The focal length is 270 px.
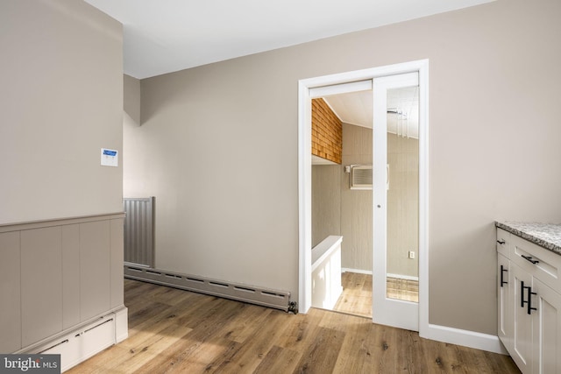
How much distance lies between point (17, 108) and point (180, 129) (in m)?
1.59

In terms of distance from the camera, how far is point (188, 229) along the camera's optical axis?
311cm

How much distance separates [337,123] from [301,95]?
108 inches

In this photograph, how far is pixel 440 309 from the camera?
2092mm

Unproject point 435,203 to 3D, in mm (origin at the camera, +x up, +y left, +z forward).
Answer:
(-130, -1210, 2109)

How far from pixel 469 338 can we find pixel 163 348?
2262 millimetres

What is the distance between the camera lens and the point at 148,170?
3.32 metres

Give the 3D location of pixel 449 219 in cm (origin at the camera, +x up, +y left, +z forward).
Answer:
(-25, -129, 207)

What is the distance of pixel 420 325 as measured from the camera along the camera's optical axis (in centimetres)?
214

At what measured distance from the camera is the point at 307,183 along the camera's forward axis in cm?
260

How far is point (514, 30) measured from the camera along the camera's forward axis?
6.26 feet

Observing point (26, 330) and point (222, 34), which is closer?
point (26, 330)

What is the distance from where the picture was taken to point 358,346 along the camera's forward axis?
2012 millimetres

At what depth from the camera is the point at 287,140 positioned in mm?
2609

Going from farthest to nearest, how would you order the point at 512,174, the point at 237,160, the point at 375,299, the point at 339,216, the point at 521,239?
the point at 339,216 → the point at 237,160 → the point at 375,299 → the point at 512,174 → the point at 521,239

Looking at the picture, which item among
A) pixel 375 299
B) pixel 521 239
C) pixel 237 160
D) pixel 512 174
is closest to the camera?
pixel 521 239

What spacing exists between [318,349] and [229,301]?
1.15 m

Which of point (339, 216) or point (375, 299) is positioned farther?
point (339, 216)

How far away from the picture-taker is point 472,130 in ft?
6.57

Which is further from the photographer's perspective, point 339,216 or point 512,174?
point 339,216

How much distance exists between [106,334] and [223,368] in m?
0.97

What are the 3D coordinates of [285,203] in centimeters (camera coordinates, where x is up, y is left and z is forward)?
(-16, -5, 263)

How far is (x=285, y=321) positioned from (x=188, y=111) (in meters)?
2.43
